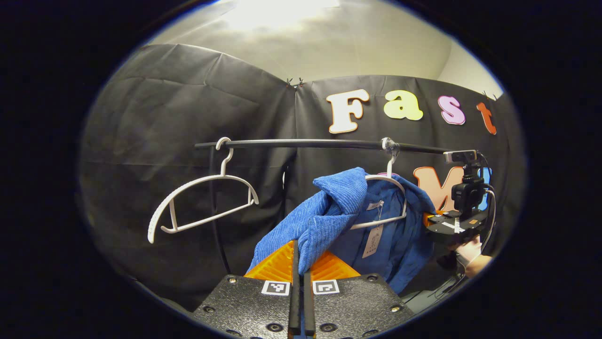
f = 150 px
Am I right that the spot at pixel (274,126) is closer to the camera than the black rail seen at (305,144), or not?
no
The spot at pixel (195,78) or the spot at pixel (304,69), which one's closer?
the spot at pixel (195,78)
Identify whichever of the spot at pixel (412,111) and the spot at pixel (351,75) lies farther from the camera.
the spot at pixel (351,75)
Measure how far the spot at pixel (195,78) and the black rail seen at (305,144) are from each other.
0.638m
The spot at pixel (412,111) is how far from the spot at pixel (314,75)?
0.906m
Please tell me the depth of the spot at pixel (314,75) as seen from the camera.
1.080m
